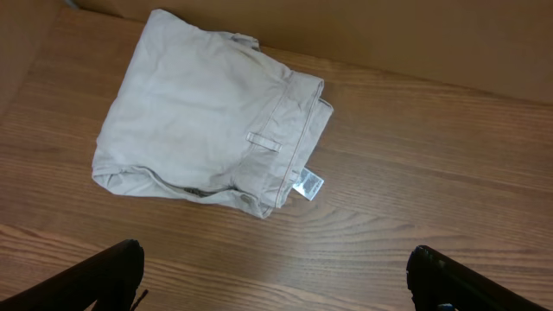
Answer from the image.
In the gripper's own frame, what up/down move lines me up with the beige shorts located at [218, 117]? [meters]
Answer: down: 0.056
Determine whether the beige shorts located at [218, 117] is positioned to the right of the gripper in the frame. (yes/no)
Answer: no
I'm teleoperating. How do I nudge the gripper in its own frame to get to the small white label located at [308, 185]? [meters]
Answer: right: 0.047, down: 0.155 and forward: 0.294
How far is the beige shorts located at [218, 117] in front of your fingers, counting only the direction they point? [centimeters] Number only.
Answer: 31.7
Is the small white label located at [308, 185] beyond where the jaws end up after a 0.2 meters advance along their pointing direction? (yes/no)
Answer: yes
